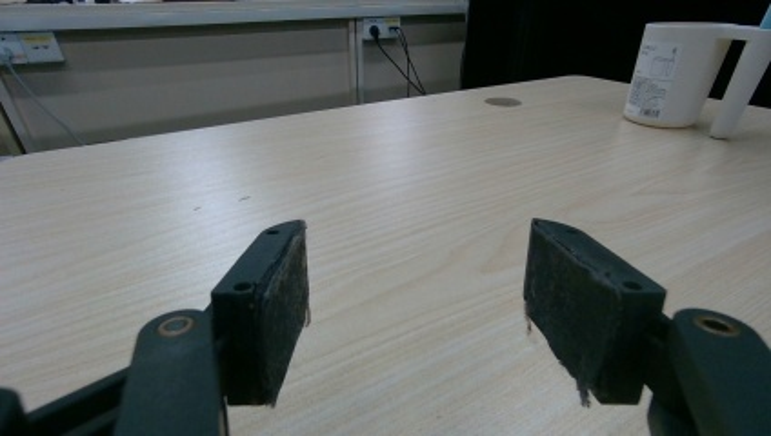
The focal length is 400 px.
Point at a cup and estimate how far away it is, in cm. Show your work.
Location: (684, 48)
Edges: (690, 123), (708, 25)
Size in the image = √((708 - 690)² + (123 - 25)²) = 100 px
Physical size ≈ 9.5 cm
Depth = focal length × physical size / size in the image = 400 × 9.5 / 100 = 38.0 cm
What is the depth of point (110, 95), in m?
1.273
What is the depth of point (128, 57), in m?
1.252
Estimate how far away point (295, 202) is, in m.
0.278
